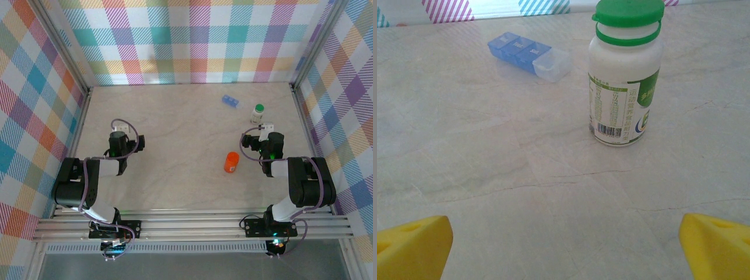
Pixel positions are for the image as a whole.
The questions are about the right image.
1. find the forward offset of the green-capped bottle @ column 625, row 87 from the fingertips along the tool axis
Roughly 0.08 meters.
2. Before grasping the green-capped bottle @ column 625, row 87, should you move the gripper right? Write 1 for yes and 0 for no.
1
